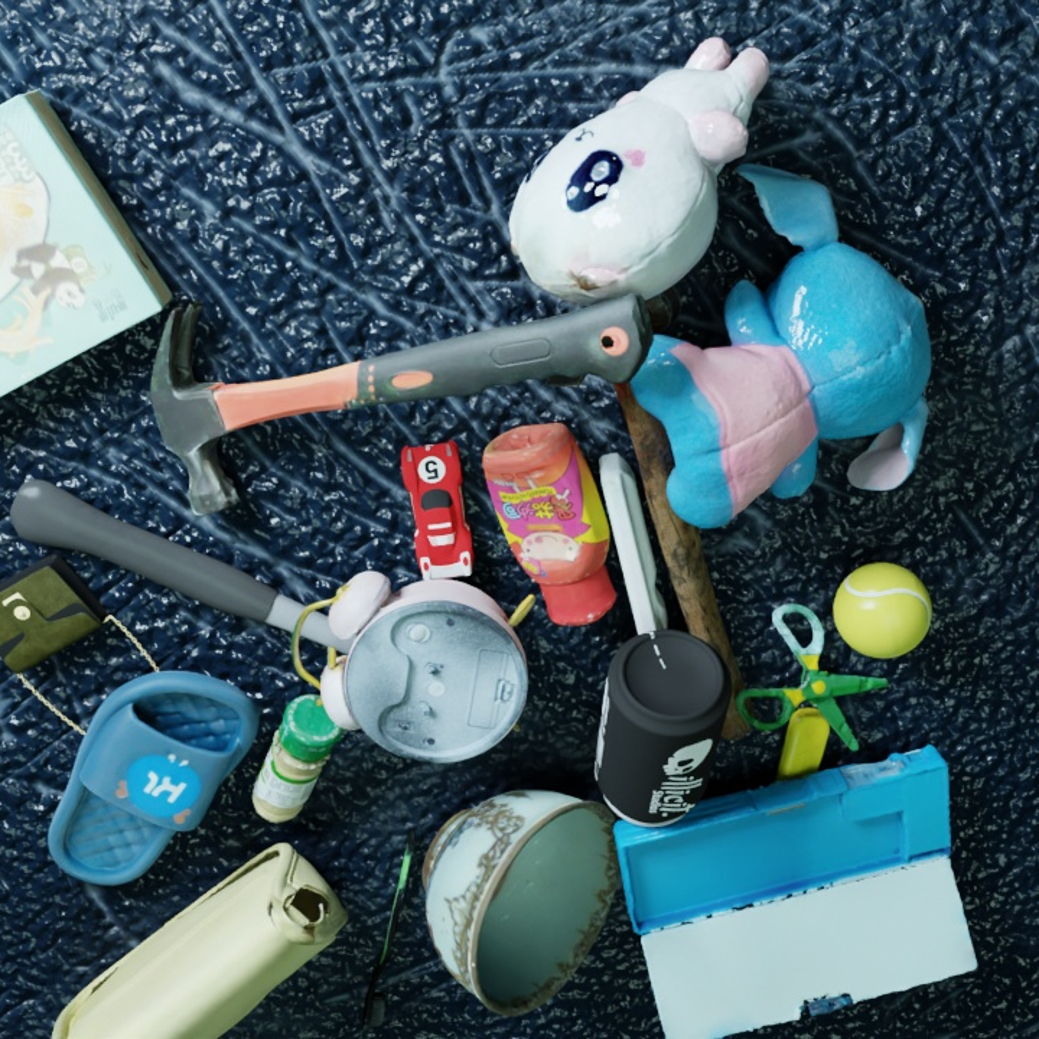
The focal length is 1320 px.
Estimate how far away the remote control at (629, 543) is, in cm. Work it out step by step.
Edges: (611, 452), (653, 632)
Actual size parallel to the image plane ≈ 12.3 cm
Size in pixels = √((653 − 611)² + (632 − 452)²) = 185 px
Depth = focal length × actual size ÷ size in pixels = 1320 × 12.3 ÷ 185 = 87.8 cm
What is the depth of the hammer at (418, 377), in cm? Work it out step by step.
Edges: (165, 444), (634, 295)
Actual size parallel to the image plane ≈ 29.2 cm
Size in pixels = √((634 − 165)² + (444 − 295)²) = 492 px
Depth = focal length × actual size ÷ size in pixels = 1320 × 29.2 ÷ 492 = 78.3 cm
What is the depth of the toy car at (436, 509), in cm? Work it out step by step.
Edges: (427, 444), (446, 578)
Actual size parallel to the image plane ≈ 9.0 cm
Size in pixels = √((446 − 427)² + (578 − 444)²) = 135 px
Depth = focal length × actual size ÷ size in pixels = 1320 × 9.0 ÷ 135 = 88.0 cm
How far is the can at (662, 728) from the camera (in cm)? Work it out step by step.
Edges: (685, 632), (630, 822)
Actual size parallel to the image plane ≈ 13.4 cm
Size in pixels = √((685 − 630)² + (822 − 632)²) = 198 px
Depth = focal length × actual size ÷ size in pixels = 1320 × 13.4 ÷ 198 = 89.3 cm
